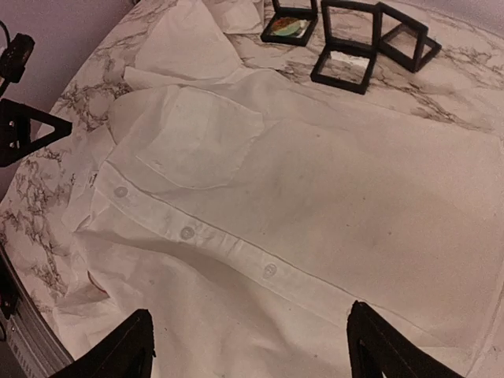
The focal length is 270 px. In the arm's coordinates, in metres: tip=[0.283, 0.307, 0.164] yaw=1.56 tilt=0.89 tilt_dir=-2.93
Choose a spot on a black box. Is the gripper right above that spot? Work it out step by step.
Black box: at (408, 25)
Where the gripper would land: (292, 308)
Offset right in the picture ≈ 0.166 m
Offset up in the picture ≈ 0.259 m
Picture right, in the arm's axes = (cos(yaw), sin(yaw)) = (cos(1.56), sin(1.56)) = (0.011, 1.000)
Picture up, in the arm's axes = (-sin(yaw), cos(yaw)) = (-1.000, 0.011)
Move = offset right × picture right + offset up × picture up = 0.166 × (0.011, 1.000) + 0.259 × (-1.000, 0.011) = (-0.257, 0.169) m
Goal = tip + move = (0.283, 0.307) + (-0.257, 0.169) = (0.026, 0.476) m
Distance to move = √((-0.257)² + 0.169²) = 0.308 m
Lined up (within 0.02 m)? 0.308 ≥ 0.02, so no
